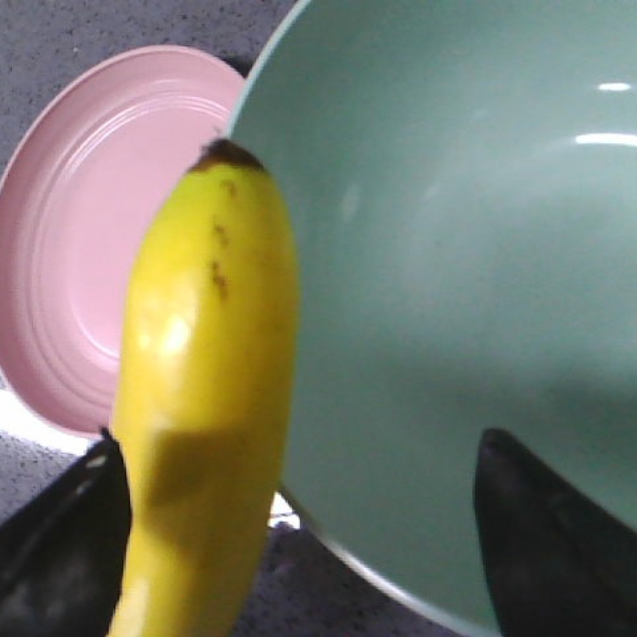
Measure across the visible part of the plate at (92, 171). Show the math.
Real span ≈ 19.5 cm
Edges: (18, 394), (156, 46)
Span in pixels = √((156 - 18)² + (394 - 46)²) = 374 px
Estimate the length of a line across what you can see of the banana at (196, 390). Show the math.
Real span ≈ 3.6 cm
Edges: (119, 382), (290, 401)
Span in pixels = √((290 - 119)² + (401 - 382)²) = 172 px
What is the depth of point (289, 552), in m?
0.27
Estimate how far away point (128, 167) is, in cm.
36.4
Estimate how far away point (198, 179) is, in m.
0.13
